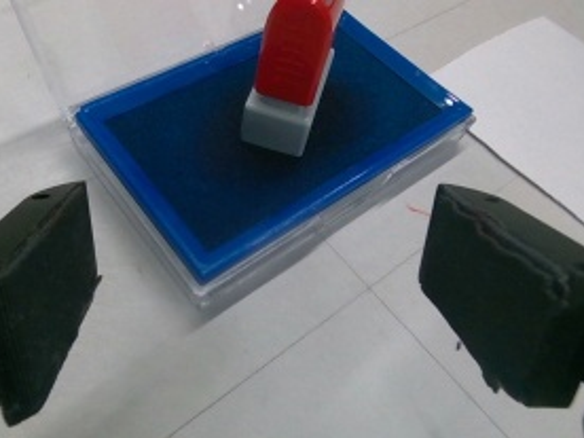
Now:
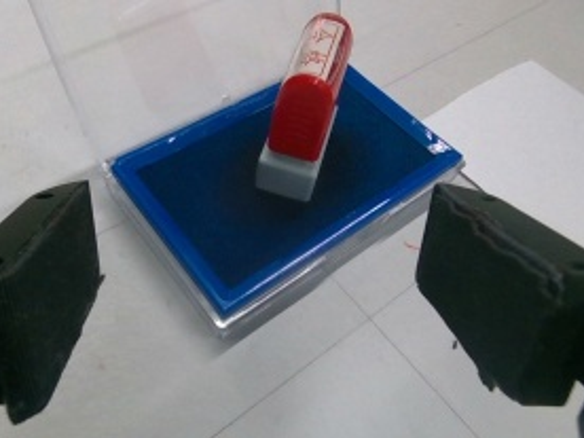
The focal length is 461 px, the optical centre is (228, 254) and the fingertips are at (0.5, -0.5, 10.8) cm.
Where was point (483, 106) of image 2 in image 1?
[492, 63]
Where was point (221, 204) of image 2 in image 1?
[201, 158]
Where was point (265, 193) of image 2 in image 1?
[252, 146]
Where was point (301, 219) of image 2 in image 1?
[292, 175]
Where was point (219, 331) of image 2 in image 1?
[197, 301]
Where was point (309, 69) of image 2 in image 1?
out of view
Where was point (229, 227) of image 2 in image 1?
[210, 183]
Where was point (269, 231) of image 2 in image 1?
[256, 189]
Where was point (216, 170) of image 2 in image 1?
[196, 121]
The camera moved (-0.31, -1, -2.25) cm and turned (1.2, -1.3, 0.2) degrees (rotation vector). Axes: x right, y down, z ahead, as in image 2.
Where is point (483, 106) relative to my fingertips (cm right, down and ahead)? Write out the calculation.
Match in image 1: (492, 63)
Lens distortion: small
Without the rotation = (492, 63) rotated by (-1.2, 1.3, -0.2) degrees = (503, 71)
Parallax in y = 71 − 106 = -35 px
Pixels from centre = 71 − 254 = -183 px
Depth = (focal length × move down − pixels from centre × move ahead) ÷ parallax = (461 × (-1) − (-183) × (-2.25)) ÷ (-35) = (-461 − 411.75) ÷ (-35) = -872.75 ÷ (-35) = 24.9 cm
Right of the camera ≈ 13.9 cm
Down from the camera ≈ -8.1 cm
From the fingertips = (right, down, depth) − fingertips = (13.9, -8.1, 24.9) − (0.5, -0.5, 10.8) = (13.4, -7.6, 14.1) cm
Is that point where the fingertips would close? no
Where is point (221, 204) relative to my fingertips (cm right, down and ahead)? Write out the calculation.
Match in image 1: (201, 158)
Lens distortion: small
Without the rotation = (201, 158) rotated by (-1.2, 1.3, -0.2) degrees = (211, 168)
Parallax in y = 168 − 204 = -36 px
Pixels from centre = 168 − 254 = -86 px
Depth = (focal length × move down − pixels from centre × move ahead) ÷ parallax = (461 × (-1) − (-86) × (-2.25)) ÷ (-36) = (-461 − 193.5) ÷ (-36) = -654.5 ÷ (-36) = 18.2 cm
Right of the camera = (x − centre x) × depth ÷ focal length = (221 − 228) × 18.2 ÷ 461 = -0.3 cm
Down from the camera = (y − centre y) × depth ÷ focal length = (204 − 254) × 18.2 ÷ 461 = -2.0 cm
From the fingertips = (right, down, depth) − fingertips = (-0.3, -2.0, 18.2) − (0.5, -0.5, 10.8) = (-0.8, -1.5, 7.4) cm
Is that point where the fingertips would close? no
